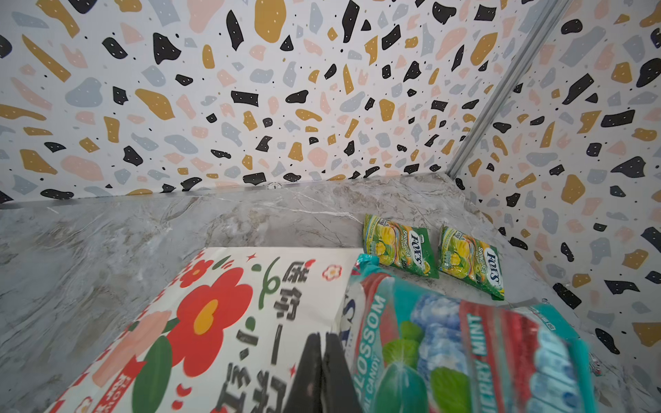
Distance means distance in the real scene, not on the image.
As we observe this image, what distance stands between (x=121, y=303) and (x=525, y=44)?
1000 mm

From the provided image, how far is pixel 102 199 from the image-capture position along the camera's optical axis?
0.504m

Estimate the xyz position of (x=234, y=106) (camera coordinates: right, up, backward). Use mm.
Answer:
(-189, 217, -476)

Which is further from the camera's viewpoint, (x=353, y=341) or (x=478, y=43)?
(x=478, y=43)

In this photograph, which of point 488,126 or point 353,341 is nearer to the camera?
point 353,341

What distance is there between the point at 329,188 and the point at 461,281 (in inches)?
14.95

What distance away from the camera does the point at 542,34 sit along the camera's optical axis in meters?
0.541

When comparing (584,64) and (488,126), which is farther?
(488,126)

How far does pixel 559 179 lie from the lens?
1.841 feet

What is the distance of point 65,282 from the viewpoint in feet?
1.245

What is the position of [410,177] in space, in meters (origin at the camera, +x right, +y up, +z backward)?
(0.269, 0.123, -0.739)

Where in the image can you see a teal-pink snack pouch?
(447, 343)

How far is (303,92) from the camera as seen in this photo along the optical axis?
1.637 ft

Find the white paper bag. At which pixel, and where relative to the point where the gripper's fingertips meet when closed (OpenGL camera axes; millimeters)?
[214, 304], offset (-100, -21, -114)

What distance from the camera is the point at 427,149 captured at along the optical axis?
732mm

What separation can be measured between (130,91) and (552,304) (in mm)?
939

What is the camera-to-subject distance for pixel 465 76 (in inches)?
23.10

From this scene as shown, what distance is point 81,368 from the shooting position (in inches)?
12.38

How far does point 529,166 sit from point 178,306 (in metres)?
0.820
